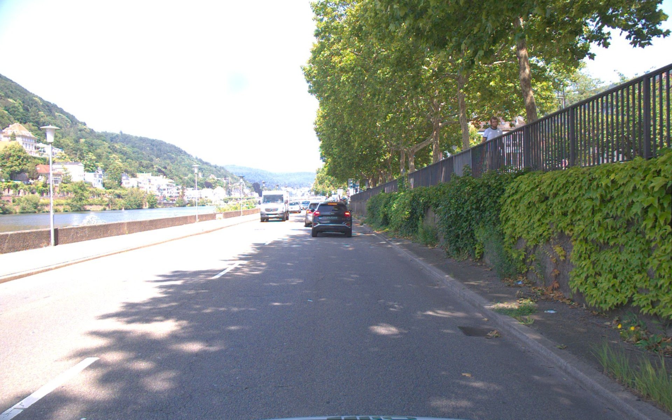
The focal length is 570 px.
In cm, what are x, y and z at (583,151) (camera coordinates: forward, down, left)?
(825, -76, -354)

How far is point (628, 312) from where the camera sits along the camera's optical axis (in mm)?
6677

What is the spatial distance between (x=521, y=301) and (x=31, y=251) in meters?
15.9

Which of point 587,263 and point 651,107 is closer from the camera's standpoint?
point 651,107

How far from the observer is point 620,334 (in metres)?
6.07

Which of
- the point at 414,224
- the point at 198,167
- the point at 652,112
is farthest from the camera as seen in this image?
the point at 198,167

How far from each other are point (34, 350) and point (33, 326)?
1.52 m

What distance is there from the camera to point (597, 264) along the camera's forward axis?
735cm

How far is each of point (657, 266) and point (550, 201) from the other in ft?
9.07

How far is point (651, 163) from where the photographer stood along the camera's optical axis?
19.2 ft

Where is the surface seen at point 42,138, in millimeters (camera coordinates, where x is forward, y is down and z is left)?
(19187, -2200, 10138)

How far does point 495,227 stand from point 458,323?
4.11 m

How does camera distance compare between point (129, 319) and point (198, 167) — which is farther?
point (198, 167)

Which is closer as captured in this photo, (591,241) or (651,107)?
(651,107)

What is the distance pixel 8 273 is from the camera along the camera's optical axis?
1263 centimetres

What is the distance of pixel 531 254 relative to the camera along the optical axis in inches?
383

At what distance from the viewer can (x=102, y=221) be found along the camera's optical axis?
90.0 ft

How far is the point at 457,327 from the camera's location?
7.18m

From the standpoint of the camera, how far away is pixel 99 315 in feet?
25.2

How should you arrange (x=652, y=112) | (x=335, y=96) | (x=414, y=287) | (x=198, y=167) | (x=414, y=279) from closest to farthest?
(x=652, y=112) < (x=414, y=287) < (x=414, y=279) < (x=335, y=96) < (x=198, y=167)

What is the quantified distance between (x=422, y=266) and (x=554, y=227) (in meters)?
5.05

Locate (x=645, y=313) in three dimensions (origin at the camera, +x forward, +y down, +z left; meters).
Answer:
(6.22, 1.12, -3.34)

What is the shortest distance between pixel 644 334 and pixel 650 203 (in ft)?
4.14
